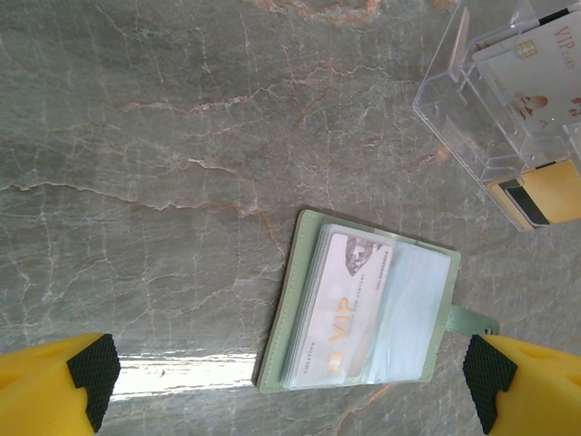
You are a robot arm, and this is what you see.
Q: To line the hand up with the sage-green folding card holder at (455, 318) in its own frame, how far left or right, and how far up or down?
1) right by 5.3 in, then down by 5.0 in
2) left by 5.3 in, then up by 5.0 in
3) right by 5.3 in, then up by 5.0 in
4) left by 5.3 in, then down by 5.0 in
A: 1
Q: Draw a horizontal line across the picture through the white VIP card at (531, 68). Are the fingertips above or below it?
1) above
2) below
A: 2
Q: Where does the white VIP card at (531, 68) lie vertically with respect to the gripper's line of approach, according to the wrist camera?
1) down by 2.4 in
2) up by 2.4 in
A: 2
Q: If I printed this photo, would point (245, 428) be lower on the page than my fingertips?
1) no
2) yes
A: 2
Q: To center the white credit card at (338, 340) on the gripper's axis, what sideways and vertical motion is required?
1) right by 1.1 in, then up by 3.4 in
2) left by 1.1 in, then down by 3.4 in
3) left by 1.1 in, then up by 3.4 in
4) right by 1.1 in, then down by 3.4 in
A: 4
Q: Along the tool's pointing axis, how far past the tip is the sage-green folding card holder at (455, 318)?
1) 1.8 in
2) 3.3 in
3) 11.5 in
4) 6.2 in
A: 4
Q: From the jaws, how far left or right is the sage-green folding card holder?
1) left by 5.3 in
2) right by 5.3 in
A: 2
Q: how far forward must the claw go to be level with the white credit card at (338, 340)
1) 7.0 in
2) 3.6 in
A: 2
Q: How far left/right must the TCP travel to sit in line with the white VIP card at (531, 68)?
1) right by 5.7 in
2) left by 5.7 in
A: 1
